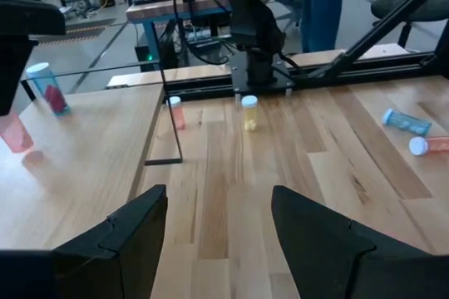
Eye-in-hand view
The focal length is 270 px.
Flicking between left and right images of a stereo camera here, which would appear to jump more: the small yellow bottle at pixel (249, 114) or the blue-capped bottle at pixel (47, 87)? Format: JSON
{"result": "the blue-capped bottle"}
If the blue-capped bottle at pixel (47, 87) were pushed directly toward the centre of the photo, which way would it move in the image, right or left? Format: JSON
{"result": "right"}
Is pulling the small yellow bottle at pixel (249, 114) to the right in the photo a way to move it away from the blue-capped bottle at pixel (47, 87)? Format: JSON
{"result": "yes"}
